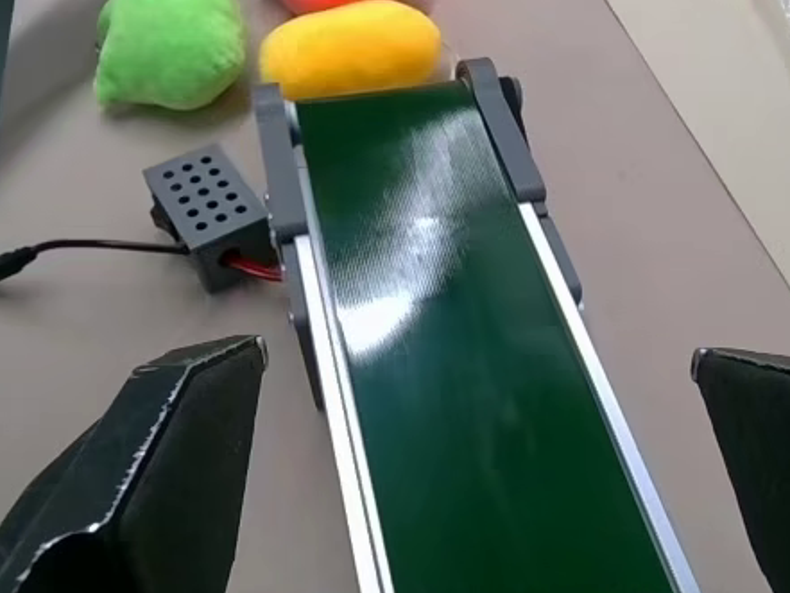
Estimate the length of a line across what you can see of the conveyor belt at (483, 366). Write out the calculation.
Real span ~ 7.4 cm
Edges: (359, 416), (567, 333)
Span in pixels = sqrt((567 - 359)**2 + (416 - 333)**2) = 224 px
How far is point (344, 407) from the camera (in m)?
0.217
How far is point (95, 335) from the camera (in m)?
0.308
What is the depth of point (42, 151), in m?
0.373
